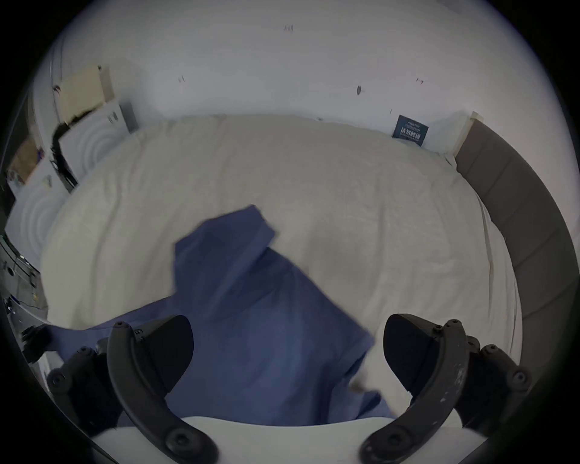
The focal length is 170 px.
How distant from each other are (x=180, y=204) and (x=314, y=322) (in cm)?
34.5

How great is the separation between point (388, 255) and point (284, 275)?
18.6 centimetres

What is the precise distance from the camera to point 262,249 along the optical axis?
0.27m

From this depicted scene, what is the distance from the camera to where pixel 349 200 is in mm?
344

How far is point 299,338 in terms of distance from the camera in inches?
7.78

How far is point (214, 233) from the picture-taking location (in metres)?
0.28

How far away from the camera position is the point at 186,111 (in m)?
0.76

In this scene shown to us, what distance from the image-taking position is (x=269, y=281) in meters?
0.24

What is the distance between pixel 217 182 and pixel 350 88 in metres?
0.72

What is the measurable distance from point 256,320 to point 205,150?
50.7 centimetres

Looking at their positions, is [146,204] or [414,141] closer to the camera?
[146,204]

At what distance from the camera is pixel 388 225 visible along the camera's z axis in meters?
0.31

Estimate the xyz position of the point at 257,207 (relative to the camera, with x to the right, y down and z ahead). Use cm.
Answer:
(-6.2, -4.7, 32.2)

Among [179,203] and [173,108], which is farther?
[173,108]

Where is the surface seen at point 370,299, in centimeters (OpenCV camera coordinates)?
(12.2, 10.1, 22.8)

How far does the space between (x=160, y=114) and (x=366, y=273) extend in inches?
56.97

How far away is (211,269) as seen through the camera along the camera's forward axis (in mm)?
241

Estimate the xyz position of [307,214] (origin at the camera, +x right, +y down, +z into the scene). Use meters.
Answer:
(0.033, -0.033, 0.316)

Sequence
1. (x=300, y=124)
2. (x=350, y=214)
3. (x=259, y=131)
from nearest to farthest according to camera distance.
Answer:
1. (x=350, y=214)
2. (x=259, y=131)
3. (x=300, y=124)

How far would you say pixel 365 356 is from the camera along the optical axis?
18.0cm

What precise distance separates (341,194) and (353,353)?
296 mm

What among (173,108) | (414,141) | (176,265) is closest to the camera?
(176,265)

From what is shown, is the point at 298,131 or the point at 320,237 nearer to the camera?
the point at 320,237
